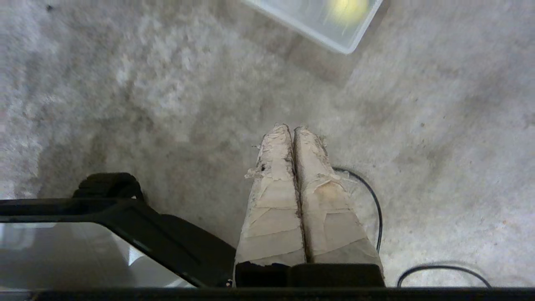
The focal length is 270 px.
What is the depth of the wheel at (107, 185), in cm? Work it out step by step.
Actual size ~ 10.6 cm
Edges: (79, 184), (140, 187)
Size in the image = sqrt((140 - 79)**2 + (187 - 184)**2) = 61 px
Depth = focal length * actual size / size in the image = 270 * 10.6 / 61 = 46.9 cm
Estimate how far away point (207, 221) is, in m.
0.56
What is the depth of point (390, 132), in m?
0.50
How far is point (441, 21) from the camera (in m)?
0.47
